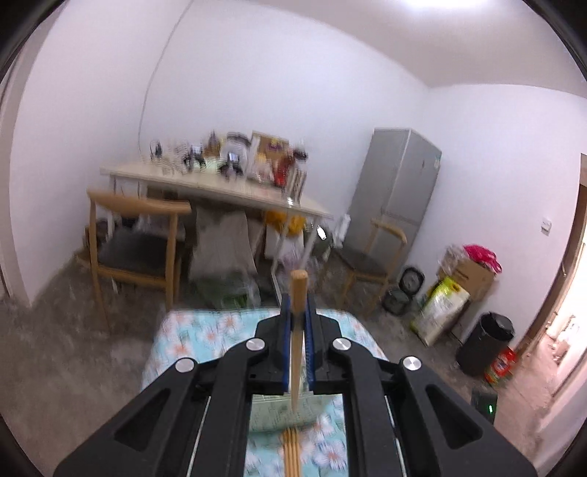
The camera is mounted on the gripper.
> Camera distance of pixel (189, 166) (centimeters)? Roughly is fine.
Estimated at 124 cm.
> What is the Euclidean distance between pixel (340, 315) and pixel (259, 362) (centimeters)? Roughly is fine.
66 cm
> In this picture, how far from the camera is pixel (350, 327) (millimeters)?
Around 651 mm.
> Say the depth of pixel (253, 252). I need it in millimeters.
Looks like 1700 mm.
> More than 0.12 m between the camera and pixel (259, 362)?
no
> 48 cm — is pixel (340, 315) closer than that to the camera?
no
